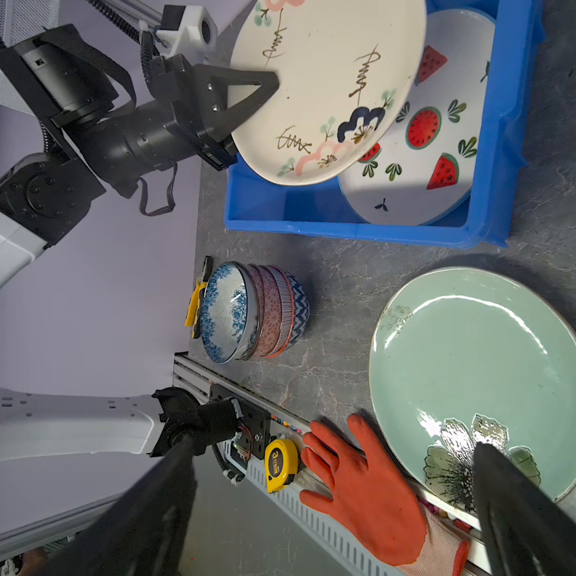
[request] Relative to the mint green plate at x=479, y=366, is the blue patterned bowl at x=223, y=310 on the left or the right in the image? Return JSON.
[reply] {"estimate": "left"}
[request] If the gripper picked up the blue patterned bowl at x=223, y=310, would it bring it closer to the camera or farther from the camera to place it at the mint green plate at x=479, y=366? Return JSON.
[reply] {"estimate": "closer"}
